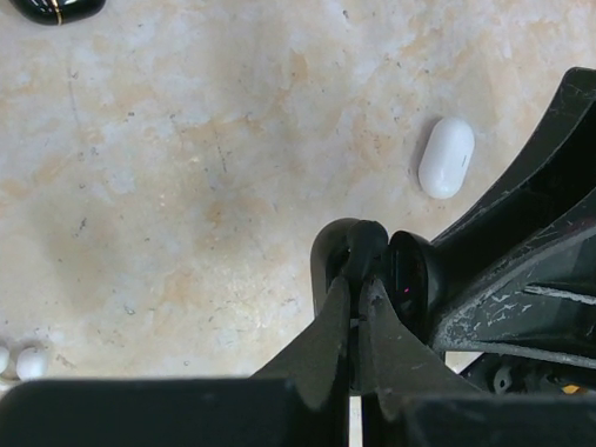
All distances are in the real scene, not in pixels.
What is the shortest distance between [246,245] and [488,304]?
0.633ft

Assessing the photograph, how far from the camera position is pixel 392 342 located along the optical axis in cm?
9.5

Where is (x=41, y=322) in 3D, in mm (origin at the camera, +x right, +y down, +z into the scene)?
(-129, 50, 273)

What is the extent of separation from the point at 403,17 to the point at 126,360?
30.6 centimetres

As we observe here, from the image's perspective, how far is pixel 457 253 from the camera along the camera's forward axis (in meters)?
0.17

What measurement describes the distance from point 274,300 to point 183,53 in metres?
0.16

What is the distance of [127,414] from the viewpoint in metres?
0.03

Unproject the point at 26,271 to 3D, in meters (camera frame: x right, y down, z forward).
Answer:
(-0.134, 0.024, 0.269)

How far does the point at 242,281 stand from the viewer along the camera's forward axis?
1.066ft

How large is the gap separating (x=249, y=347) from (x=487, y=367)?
22.7cm

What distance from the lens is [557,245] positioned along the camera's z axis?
0.503 feet

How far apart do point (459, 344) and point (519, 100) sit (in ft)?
1.20

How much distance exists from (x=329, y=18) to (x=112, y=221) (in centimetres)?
19.7

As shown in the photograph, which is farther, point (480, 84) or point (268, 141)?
point (480, 84)

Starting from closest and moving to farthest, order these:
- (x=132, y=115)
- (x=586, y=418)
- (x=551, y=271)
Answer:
(x=586, y=418) → (x=551, y=271) → (x=132, y=115)

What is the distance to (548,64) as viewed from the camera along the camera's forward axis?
47.6cm

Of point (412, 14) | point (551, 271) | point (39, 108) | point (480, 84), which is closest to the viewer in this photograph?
point (551, 271)

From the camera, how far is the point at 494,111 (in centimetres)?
43.8

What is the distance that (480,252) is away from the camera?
0.560ft

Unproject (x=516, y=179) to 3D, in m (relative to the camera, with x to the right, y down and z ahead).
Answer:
(0.084, -0.017, 0.186)

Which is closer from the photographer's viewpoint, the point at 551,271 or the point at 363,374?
the point at 363,374

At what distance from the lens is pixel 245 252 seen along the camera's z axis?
1.066 ft

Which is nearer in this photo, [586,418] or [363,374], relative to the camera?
[586,418]
